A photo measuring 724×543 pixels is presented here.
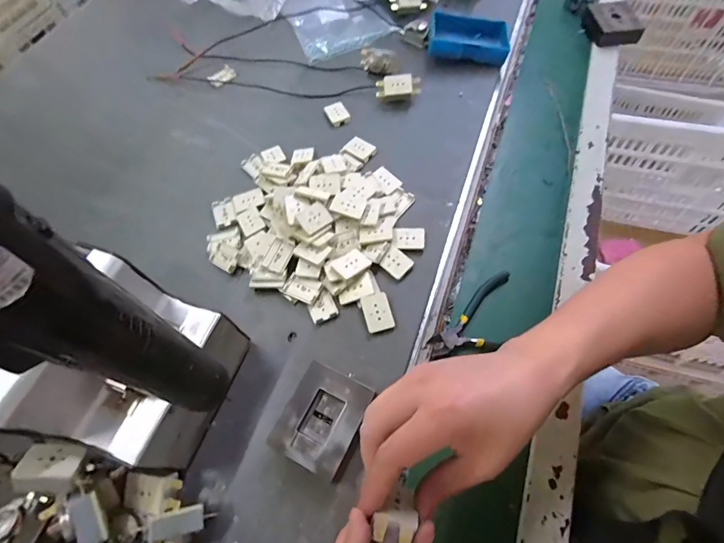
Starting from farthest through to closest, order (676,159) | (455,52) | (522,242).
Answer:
1. (676,159)
2. (455,52)
3. (522,242)

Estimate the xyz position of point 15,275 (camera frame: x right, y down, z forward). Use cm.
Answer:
(-10.3, 0.1, 11.3)

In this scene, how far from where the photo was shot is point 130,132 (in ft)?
1.815

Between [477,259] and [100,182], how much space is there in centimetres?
49.8

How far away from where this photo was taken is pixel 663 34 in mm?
1051

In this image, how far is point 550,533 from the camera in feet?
1.055

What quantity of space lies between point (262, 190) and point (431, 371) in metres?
0.321

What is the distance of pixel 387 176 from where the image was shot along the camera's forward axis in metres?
0.465

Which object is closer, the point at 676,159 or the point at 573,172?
the point at 573,172

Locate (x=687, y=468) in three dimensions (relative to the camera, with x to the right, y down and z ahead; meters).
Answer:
(0.256, 0.156, 0.302)

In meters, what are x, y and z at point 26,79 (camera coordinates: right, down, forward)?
(-0.556, -0.318, 0.634)

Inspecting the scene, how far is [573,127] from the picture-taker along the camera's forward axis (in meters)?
0.528

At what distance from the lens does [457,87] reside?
1.755ft

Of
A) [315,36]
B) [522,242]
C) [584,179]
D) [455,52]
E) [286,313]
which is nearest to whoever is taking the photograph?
[286,313]

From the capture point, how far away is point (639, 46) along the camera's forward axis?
1078 millimetres

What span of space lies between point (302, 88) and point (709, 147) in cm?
75.6

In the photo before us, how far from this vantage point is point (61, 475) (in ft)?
0.894

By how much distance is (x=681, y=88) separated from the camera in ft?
3.716

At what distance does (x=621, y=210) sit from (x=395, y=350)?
806mm

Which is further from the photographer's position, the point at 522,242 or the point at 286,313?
the point at 522,242

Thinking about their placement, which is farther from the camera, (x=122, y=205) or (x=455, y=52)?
(x=455, y=52)

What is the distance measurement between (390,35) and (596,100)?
32.1 centimetres

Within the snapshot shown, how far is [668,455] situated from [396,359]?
23.7cm
